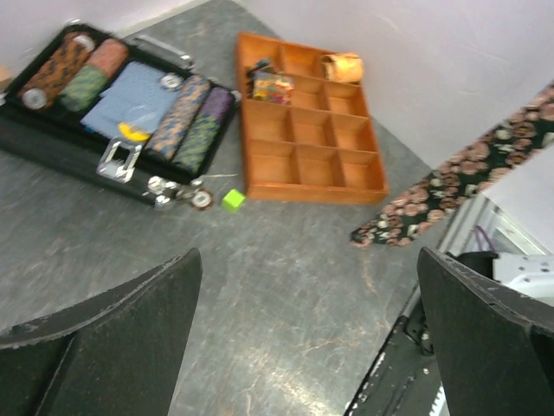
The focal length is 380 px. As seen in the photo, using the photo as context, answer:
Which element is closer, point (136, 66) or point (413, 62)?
point (136, 66)

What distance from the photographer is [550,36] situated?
1.832 ft

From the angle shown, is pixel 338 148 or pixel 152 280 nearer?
pixel 152 280

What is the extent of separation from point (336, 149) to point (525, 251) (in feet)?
1.621

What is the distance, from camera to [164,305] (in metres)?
0.115

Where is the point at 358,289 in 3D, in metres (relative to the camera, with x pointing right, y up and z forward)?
(0.140, -0.137, 0.624)

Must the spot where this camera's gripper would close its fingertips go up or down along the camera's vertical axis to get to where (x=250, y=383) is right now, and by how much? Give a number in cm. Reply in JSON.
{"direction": "down", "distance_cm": 22.1}

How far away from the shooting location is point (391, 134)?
817 mm

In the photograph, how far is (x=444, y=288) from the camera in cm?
11.3

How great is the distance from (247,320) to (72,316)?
485mm

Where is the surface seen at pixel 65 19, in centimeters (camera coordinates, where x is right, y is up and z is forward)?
(-34.0, 30.5, 63.8)

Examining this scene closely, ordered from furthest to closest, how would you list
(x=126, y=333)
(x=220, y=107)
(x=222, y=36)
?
(x=222, y=36) > (x=220, y=107) > (x=126, y=333)

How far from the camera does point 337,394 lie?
0.539 m

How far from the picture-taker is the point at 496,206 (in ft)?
2.648

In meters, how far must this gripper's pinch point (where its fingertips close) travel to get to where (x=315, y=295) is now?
0.468

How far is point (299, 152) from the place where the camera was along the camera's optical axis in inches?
26.81

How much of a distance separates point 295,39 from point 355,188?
1.414ft

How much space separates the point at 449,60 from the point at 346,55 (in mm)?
203

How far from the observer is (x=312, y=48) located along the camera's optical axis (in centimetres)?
78.4

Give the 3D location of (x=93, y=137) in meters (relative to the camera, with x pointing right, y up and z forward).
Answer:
(-0.265, 0.103, 0.573)

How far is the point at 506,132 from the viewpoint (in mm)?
452

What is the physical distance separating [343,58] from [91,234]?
0.559m

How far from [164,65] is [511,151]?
0.569 m

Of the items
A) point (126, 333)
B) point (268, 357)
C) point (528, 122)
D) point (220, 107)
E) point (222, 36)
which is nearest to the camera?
point (126, 333)

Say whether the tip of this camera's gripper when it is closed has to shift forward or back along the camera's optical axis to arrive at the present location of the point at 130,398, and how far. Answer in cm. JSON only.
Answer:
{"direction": "back", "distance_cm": 5.5}

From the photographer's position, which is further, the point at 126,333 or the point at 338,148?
the point at 338,148

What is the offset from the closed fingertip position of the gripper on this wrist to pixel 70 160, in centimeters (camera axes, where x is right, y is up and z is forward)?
(-20.2, 6.3, 21.5)
